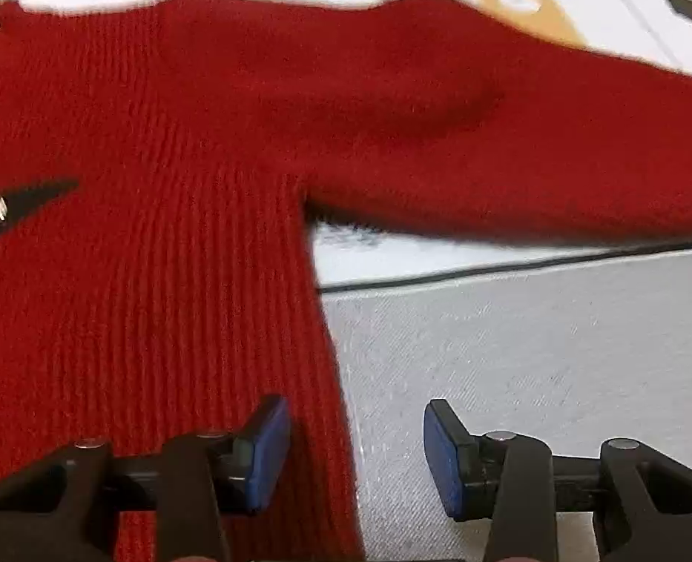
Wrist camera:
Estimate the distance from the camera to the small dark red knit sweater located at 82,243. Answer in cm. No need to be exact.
22 centimeters
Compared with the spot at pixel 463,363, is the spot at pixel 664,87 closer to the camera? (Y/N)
N
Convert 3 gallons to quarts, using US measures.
3 US gallons is equal to 12 US quarts.
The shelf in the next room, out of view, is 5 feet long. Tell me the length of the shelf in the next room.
5 feet
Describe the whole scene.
A red ribbed knit garment lies spread out with a sleeve stretching to the right. Beneath it is a surface with a white printed area and a plain grey area, separated by a dark line. The dark gripper's two fingers, with blue pads, reach in from the bottom of the view.
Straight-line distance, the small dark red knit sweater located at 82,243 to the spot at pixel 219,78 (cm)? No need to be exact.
11 centimeters
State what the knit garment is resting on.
The knit garment is lying on a grey and white surface.
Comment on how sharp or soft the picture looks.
The picture is rather soft and grainy, with fine details slightly blurred.
